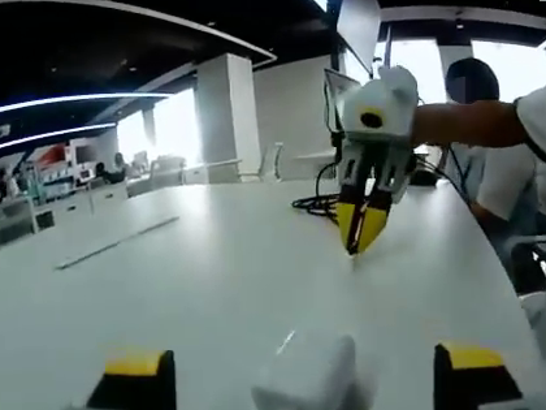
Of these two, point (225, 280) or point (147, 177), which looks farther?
point (147, 177)

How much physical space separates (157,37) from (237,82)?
171.2cm

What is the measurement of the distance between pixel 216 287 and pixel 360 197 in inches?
7.01

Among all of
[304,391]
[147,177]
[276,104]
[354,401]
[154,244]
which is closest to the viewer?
[304,391]

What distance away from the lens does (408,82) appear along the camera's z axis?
23.9 centimetres

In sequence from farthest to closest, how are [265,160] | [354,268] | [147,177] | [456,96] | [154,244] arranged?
[265,160]
[147,177]
[456,96]
[154,244]
[354,268]

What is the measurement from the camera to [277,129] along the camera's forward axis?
554.6 cm

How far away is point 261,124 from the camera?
5.662 m

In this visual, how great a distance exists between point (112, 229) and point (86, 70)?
15.521ft

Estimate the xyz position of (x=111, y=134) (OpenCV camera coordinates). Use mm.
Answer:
(-4236, -1873, 6084)

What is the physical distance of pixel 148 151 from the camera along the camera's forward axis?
6115 mm

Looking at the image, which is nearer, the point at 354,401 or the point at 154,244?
the point at 354,401

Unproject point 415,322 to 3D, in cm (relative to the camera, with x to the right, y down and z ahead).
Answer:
(9.9, 8.2, 16.1)

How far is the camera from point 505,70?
3.074 metres

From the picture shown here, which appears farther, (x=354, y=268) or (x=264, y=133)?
(x=264, y=133)

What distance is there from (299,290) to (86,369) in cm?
19.5

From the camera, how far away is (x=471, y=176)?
79.3 cm

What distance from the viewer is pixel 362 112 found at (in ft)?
0.874

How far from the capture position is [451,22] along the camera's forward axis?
3.103 meters

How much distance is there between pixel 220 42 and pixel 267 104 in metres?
1.809

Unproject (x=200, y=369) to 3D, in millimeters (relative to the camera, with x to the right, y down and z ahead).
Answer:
(-49, 103, 149)

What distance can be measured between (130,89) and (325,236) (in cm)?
634.7

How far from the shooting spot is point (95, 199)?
2163 millimetres
